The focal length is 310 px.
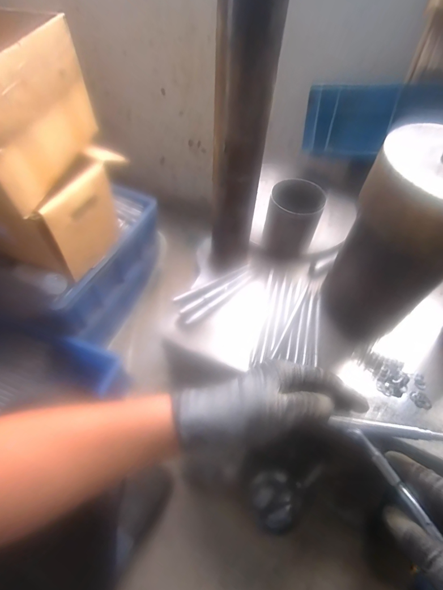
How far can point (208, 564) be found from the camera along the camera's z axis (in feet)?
2.155

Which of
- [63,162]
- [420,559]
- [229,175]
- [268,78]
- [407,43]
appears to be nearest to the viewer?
[420,559]

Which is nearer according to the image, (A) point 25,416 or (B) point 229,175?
(A) point 25,416

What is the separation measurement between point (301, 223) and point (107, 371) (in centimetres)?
65.2

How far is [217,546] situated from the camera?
2.210 ft

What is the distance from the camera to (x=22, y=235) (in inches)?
23.72

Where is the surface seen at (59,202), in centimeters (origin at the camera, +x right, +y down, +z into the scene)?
(-28.6, -16.4, 55.8)

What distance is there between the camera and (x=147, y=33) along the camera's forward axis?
878 millimetres

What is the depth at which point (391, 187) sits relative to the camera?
31.3cm

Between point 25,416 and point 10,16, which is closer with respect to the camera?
point 25,416

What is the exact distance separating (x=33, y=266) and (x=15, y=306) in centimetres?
14.2

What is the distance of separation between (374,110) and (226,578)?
94.7 centimetres

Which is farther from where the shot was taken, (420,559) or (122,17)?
(122,17)

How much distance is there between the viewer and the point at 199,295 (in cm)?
49.6

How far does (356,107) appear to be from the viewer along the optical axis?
56.2cm

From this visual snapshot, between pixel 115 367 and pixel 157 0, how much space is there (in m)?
0.964

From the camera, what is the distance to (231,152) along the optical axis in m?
0.376

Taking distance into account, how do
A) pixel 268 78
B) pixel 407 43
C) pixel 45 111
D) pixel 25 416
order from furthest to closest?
pixel 407 43 > pixel 45 111 > pixel 268 78 > pixel 25 416

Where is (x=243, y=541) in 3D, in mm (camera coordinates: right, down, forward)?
(47, 531, 678)

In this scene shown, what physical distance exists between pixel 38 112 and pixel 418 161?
1.784ft

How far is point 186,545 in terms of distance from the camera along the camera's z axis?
670 millimetres

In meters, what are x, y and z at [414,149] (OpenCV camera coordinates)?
(0.200, -0.150, 0.325)

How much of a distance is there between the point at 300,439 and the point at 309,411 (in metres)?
0.522
